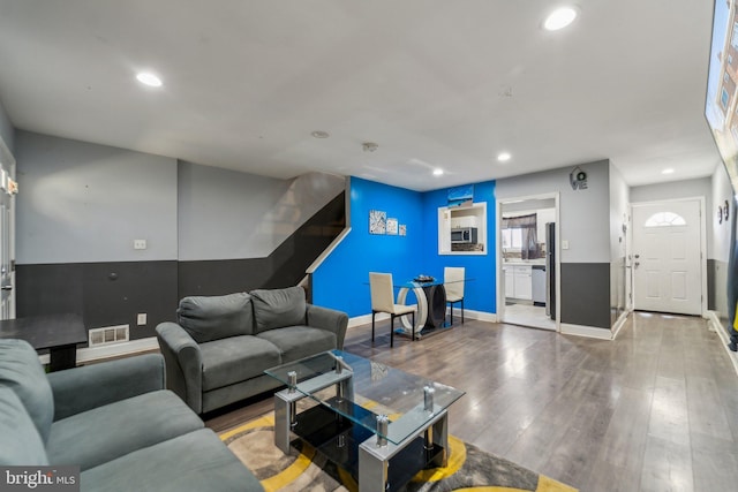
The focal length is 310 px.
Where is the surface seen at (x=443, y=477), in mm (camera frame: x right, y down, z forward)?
(395, 1231, 1670)

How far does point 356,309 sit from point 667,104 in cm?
441

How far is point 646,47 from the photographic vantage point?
191 centimetres

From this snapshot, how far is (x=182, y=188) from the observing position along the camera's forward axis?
14.4ft

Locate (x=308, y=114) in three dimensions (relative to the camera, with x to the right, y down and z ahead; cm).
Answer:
(-55, -120, 288)

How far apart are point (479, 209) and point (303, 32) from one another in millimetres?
5175

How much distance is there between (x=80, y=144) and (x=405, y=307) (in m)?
4.37

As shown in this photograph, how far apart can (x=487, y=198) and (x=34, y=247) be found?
6.11m

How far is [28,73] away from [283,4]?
6.55ft

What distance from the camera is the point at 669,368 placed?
10.6 feet

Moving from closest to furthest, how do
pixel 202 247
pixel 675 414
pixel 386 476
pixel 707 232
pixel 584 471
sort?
pixel 386 476, pixel 584 471, pixel 675 414, pixel 202 247, pixel 707 232

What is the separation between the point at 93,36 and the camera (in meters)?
1.81

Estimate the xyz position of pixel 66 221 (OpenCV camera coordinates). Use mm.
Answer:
(-3338, -267, 3467)

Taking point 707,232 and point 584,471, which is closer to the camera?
point 584,471

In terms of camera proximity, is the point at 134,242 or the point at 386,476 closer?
the point at 386,476

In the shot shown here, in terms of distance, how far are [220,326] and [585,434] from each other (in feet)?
9.38

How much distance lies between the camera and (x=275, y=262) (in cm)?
542

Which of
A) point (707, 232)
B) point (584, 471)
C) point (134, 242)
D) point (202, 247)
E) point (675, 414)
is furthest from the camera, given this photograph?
point (707, 232)

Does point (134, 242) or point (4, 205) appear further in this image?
point (134, 242)

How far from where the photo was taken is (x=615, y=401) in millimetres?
2549

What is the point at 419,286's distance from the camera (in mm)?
4445

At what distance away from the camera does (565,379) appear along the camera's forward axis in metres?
2.98

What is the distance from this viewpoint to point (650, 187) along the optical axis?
5.91 m
